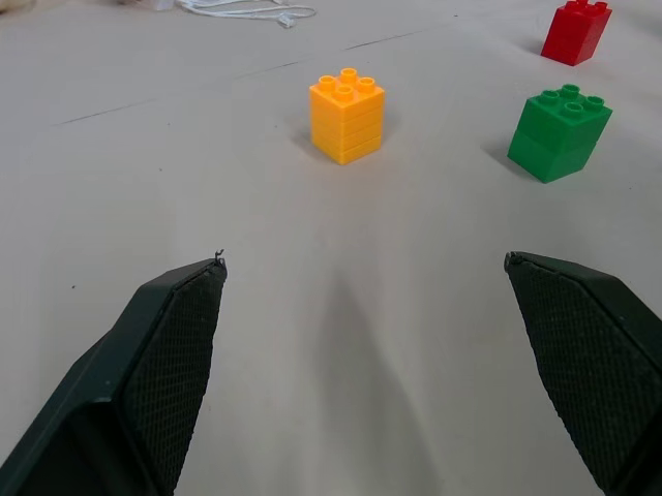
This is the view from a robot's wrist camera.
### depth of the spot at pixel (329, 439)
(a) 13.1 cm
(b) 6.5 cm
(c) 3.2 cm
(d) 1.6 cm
a

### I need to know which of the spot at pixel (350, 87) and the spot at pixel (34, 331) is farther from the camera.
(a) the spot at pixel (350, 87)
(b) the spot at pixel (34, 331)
a

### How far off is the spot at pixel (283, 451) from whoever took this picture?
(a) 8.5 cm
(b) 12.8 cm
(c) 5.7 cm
b

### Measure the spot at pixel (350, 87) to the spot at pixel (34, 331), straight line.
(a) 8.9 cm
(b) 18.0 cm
b

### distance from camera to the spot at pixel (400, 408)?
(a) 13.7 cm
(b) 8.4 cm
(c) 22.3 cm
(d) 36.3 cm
a

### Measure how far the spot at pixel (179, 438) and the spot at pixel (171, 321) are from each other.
2.1 cm.

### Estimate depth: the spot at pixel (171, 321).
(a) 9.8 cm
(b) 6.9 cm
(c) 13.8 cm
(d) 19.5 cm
b

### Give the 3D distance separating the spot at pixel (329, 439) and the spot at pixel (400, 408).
2.6 cm.

